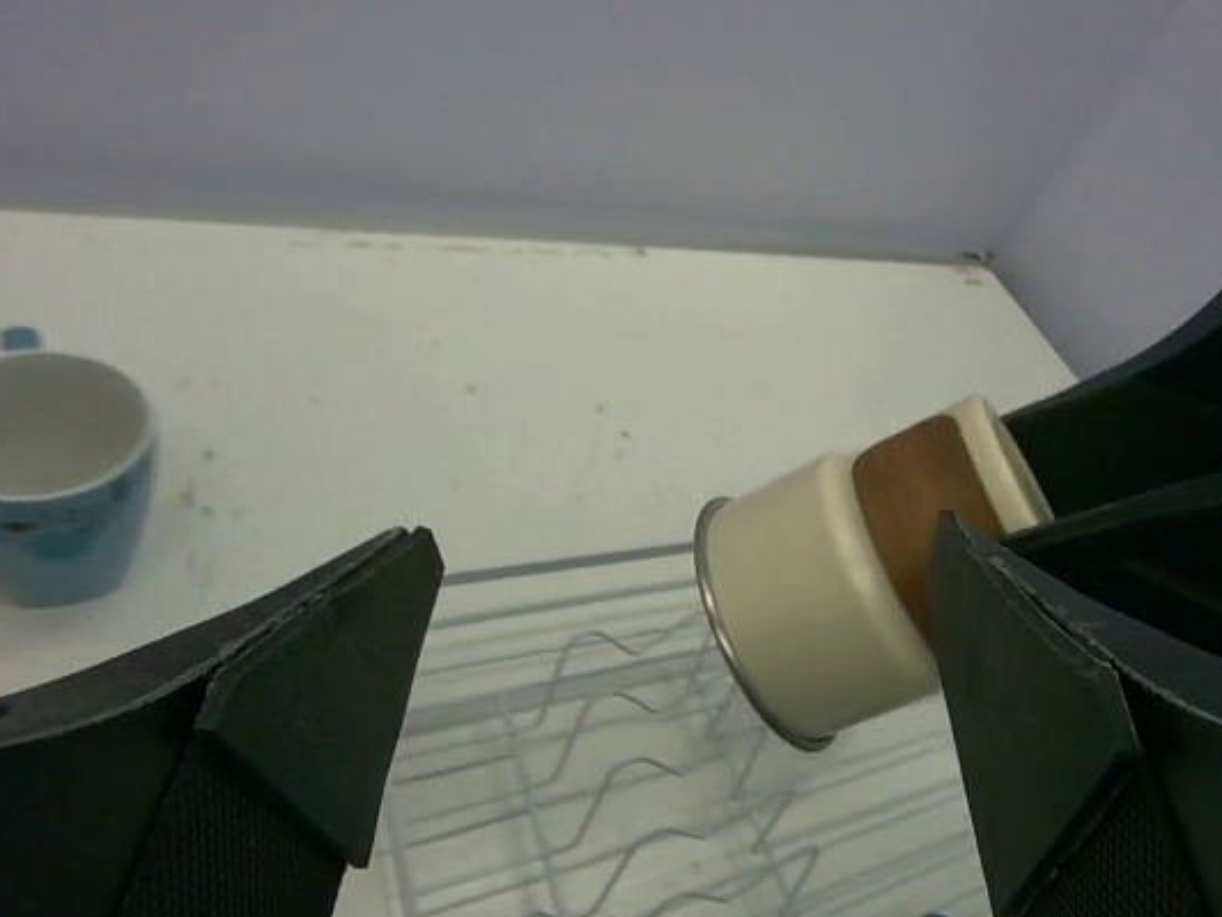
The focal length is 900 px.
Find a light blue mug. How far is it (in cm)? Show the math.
Position in the image: (65, 442)
Endpoints: (63, 355), (63, 603)
Apparent size = 603 − 355 = 248 px
Physical size ≈ 11.2 cm
Distance = focal length × physical size / apparent size = 900 × 11.2 / 248 = 40.6 cm
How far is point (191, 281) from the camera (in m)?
0.570
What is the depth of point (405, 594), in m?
0.137
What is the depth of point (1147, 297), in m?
0.918
